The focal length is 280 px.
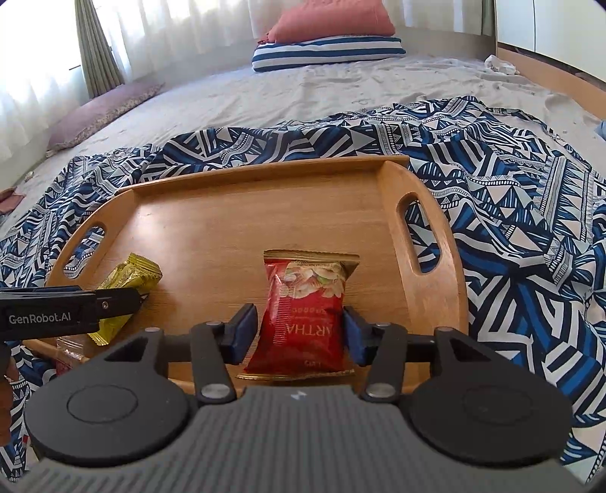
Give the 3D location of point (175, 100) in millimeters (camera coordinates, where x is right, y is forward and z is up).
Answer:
(-478, 915, 544)

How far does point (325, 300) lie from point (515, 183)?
0.248 metres

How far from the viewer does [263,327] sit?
14.5cm

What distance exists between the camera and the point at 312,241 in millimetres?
232

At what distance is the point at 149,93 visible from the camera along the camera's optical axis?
1.211 metres

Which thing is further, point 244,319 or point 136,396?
point 244,319

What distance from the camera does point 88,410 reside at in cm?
3.9

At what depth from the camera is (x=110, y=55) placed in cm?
112.1

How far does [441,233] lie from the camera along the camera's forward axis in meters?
0.177

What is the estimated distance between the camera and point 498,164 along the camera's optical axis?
0.847 feet

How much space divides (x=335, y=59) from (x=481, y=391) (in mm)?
1163

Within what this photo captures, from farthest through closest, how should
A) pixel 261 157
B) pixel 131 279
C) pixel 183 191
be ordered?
pixel 261 157, pixel 183 191, pixel 131 279

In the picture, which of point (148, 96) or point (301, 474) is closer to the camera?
point (301, 474)

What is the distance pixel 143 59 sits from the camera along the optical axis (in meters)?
1.233

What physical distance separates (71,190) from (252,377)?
606mm

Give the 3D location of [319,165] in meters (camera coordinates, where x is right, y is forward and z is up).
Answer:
(0.021, 0.296, 0.081)

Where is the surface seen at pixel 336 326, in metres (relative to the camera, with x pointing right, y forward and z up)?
(0.019, 0.140, -0.043)

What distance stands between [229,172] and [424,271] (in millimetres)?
229

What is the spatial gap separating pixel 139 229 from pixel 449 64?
3.664ft

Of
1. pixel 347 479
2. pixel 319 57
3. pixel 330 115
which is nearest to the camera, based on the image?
pixel 347 479

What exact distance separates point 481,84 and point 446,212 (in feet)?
2.209

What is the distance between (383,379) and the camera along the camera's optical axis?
0.061 meters

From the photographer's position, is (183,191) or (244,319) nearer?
(244,319)
